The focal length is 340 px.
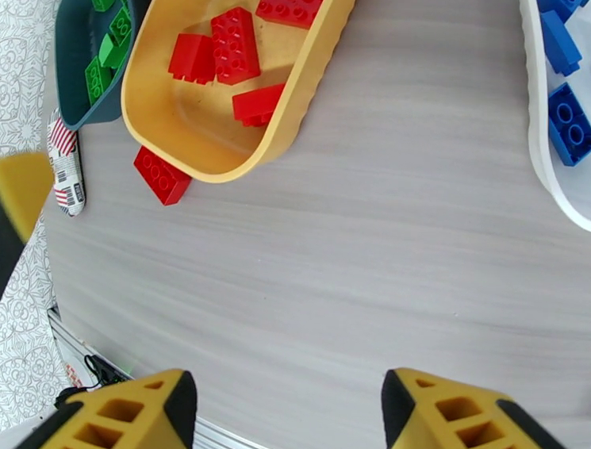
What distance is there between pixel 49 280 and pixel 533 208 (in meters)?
0.842

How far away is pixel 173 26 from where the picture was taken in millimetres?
246

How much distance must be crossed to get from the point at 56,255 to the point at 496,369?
26.24 inches

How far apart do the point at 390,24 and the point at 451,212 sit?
0.146 m

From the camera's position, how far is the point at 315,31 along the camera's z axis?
16.9 centimetres

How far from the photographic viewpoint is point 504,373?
0.216m

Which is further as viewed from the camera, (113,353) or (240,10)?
(113,353)

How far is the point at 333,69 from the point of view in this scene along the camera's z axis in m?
0.233

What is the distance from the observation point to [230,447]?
379 millimetres

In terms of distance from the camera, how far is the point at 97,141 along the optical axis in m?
0.372

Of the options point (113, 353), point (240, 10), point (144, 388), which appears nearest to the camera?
point (144, 388)

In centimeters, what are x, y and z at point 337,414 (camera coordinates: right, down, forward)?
(4.2, 19.0, 29.2)

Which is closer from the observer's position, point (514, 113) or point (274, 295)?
point (514, 113)

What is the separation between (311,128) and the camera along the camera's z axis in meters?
0.250

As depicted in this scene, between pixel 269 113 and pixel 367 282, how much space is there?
14.7 centimetres

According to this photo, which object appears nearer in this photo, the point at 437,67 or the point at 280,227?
the point at 437,67

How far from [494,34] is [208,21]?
25.0cm

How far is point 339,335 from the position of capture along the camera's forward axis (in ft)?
0.900

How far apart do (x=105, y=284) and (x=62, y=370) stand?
460mm

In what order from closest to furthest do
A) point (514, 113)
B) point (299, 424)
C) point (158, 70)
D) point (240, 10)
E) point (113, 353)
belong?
point (514, 113), point (240, 10), point (158, 70), point (299, 424), point (113, 353)

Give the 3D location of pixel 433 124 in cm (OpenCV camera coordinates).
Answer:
(9.6, -6.9, 21.1)

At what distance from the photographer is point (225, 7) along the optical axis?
0.255m

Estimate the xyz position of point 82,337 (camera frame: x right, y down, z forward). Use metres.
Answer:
(-0.405, 0.215, 0.506)
